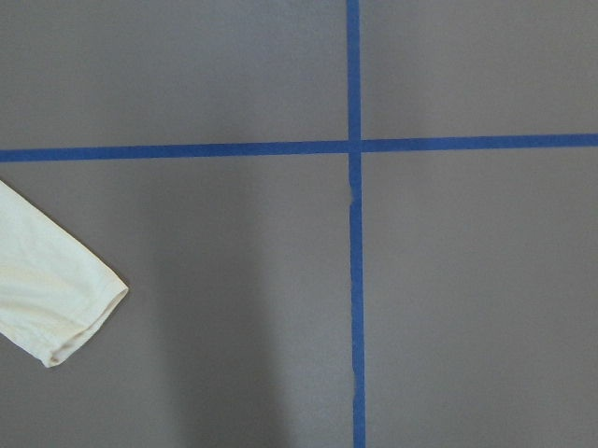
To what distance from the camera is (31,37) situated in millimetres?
344

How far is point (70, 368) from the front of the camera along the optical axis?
35.6 centimetres

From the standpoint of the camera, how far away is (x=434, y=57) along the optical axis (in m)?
0.336

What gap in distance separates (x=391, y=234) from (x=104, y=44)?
27.4 centimetres

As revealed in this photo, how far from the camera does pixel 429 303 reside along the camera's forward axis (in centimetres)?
34.5

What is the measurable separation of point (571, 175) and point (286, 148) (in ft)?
0.737

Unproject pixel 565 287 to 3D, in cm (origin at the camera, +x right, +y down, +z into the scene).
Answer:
(21.1, 5.2, 34.2)

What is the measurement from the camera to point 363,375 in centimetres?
34.9

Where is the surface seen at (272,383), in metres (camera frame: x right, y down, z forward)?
(-0.023, 0.131, 0.351)

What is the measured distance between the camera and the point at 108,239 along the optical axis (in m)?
0.350

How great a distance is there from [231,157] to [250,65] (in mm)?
73

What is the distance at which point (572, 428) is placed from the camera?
0.347 meters

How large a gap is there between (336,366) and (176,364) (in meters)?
0.131

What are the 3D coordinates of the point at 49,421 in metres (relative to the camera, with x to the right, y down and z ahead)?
(-0.209, 0.166, 0.358)

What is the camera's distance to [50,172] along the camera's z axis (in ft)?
1.144

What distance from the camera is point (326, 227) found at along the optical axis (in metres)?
0.345

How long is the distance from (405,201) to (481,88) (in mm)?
105

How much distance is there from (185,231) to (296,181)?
0.098 m
